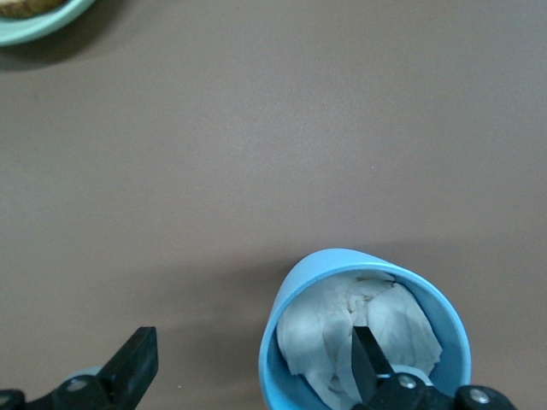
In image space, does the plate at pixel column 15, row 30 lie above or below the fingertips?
above
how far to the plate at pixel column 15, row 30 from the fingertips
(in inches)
9.0 inches
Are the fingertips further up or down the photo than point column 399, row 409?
up
